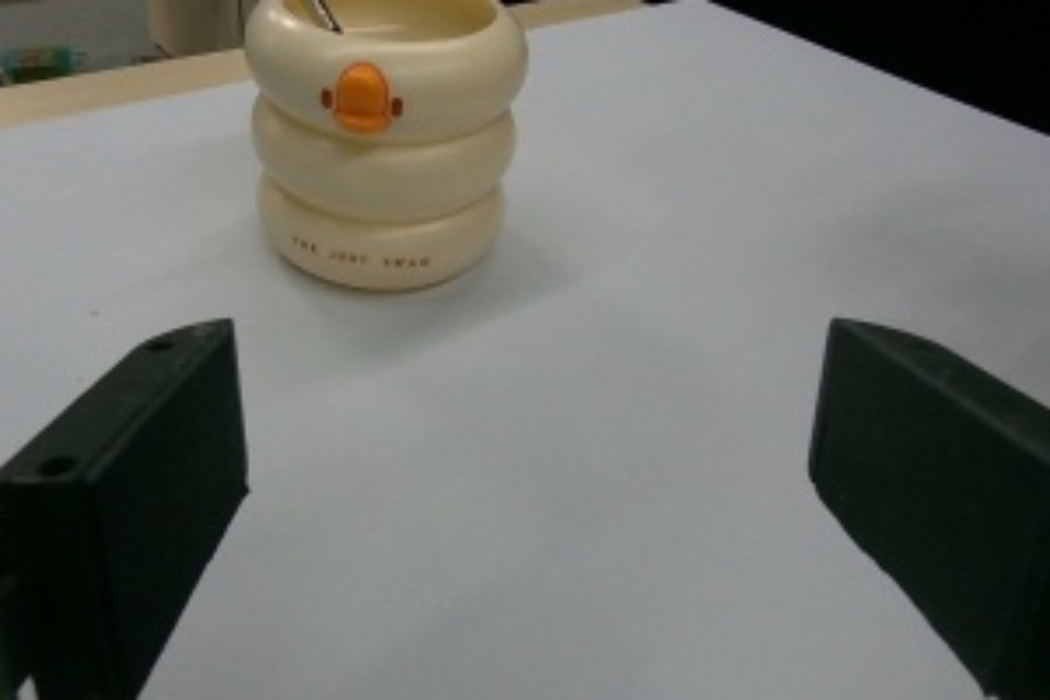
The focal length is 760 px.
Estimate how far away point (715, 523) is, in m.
0.232
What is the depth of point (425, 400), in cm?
25.8
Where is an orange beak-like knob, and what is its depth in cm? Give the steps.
Pixel: (362, 99)
Endpoints: (340, 76), (387, 123)
Size in the image = sqrt((387 - 340)**2 + (123 - 76)**2) = 66 px
Physical size ~ 2.0 cm
Distance from the camera = focal length * physical size / size in the image = 760 * 2.0 / 66 = 23.0 cm
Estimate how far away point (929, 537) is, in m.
0.081
